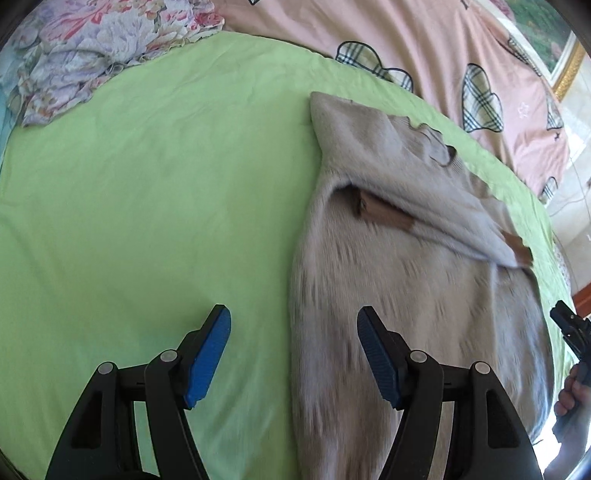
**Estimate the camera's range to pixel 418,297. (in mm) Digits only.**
169

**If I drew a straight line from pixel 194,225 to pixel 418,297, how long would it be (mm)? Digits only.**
177

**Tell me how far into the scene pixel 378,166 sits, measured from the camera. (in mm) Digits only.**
202

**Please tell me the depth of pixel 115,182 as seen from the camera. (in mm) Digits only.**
139

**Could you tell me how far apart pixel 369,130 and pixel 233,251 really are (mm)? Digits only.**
200

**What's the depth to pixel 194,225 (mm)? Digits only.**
147

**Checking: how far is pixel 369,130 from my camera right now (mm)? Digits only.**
236

